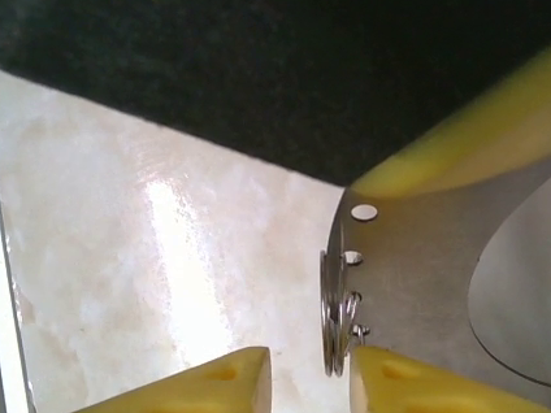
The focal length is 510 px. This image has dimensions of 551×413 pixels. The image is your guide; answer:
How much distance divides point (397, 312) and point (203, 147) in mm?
111

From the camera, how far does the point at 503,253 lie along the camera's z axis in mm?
159

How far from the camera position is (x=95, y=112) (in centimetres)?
20.4

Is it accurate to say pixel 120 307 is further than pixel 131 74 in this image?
Yes

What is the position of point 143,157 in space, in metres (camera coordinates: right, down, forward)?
(-0.049, -0.019, 0.195)

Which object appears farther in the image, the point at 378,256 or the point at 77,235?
the point at 77,235

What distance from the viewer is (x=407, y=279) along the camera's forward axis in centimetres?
9.5

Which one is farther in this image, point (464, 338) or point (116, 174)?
point (116, 174)

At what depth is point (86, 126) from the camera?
8.02 inches

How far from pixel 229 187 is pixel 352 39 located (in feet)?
0.491

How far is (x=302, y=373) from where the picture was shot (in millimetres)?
167

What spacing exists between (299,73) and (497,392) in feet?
0.187

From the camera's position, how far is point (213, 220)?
7.24 inches

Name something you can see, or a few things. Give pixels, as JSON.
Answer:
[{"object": "keyring", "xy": [412, 277]}]

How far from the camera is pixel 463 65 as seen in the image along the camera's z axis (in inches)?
1.48

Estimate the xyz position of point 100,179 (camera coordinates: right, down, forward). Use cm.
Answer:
(-6.6, -1.0, 19.8)

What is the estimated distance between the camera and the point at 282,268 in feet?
0.574

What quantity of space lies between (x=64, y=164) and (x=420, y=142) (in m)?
0.185
